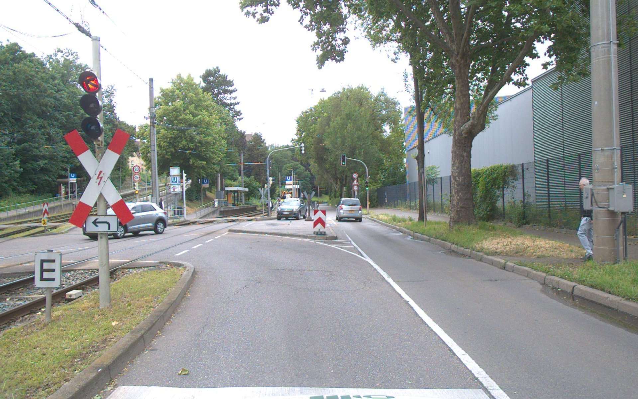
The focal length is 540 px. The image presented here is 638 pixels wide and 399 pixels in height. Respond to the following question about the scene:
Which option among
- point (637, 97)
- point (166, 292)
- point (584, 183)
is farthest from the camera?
point (637, 97)

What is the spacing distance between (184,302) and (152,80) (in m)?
39.9

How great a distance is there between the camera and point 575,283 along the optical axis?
9.41 meters

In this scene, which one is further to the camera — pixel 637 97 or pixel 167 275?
pixel 637 97

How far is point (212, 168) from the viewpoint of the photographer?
6148 centimetres

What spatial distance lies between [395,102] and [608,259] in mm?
66538

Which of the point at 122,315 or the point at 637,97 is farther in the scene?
the point at 637,97

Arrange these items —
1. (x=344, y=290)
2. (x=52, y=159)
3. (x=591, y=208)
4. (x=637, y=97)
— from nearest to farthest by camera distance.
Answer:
1. (x=344, y=290)
2. (x=591, y=208)
3. (x=637, y=97)
4. (x=52, y=159)

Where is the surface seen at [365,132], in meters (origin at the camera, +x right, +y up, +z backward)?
(5.18, 7.59, -66.92)

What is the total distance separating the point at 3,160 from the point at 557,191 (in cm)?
5535

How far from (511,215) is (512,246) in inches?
453

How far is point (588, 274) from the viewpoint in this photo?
9.39 metres

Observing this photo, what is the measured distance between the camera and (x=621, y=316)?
7.86m

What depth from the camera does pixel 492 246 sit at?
1496 centimetres

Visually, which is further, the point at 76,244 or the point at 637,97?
the point at 76,244

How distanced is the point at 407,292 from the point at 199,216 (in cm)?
4676

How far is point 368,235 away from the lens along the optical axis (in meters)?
24.1

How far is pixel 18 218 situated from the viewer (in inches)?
1932

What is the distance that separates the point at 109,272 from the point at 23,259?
5808mm

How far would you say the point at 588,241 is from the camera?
1191 centimetres

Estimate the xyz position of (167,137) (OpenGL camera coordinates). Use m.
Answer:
(-16.46, 5.88, -56.44)

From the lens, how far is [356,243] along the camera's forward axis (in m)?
20.0

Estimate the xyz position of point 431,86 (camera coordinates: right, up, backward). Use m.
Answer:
(4.54, 4.41, -22.64)
